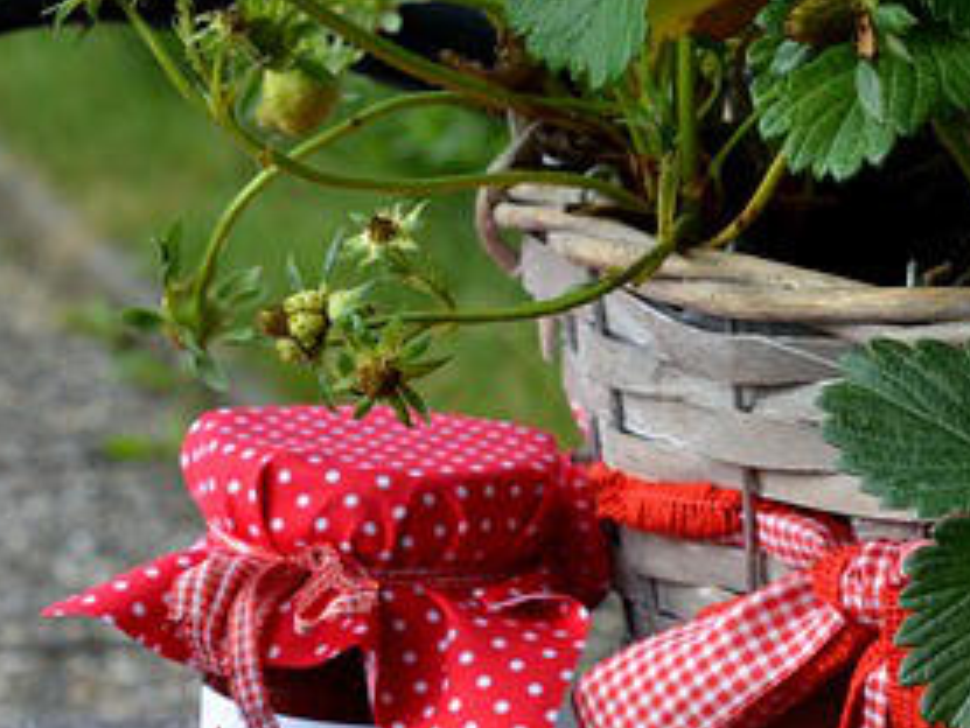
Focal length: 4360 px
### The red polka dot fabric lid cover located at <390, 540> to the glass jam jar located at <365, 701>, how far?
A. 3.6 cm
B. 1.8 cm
A. 3.6 cm

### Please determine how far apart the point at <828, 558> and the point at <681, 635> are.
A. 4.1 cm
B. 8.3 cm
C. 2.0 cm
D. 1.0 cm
A. 4.1 cm

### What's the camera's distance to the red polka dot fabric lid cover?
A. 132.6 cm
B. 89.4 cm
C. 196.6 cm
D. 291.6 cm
B. 89.4 cm

